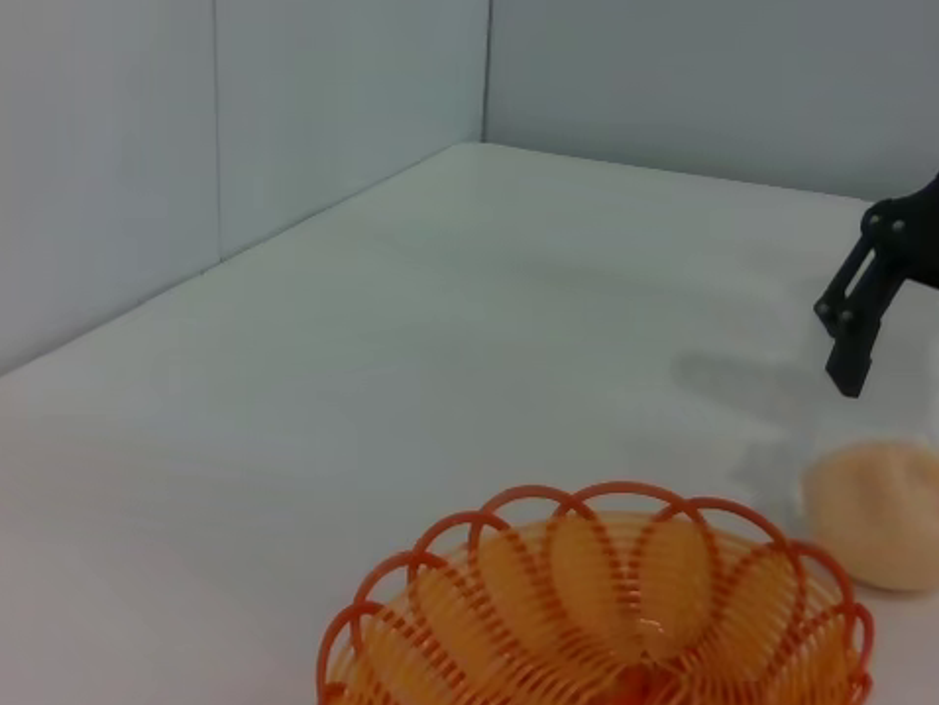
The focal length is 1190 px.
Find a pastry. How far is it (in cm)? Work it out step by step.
Pixel: (894, 513)
Opposite edges: (890, 440), (890, 592)
Apparent span = 592 - 440 = 152 px
Real span: about 5.5 cm
Depth = focal length * real span / apparent span = 1190 * 5.5 / 152 = 43.1 cm
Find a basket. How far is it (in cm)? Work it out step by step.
Pixel: (598, 633)
Opposite edges: (340, 611), (869, 611)
Apparent span = 869 - 340 = 529 px
Real span: about 15.7 cm
Depth = focal length * real span / apparent span = 1190 * 15.7 / 529 = 35.3 cm
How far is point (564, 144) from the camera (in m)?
1.01
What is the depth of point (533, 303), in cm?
69.6
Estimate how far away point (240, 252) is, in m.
0.75
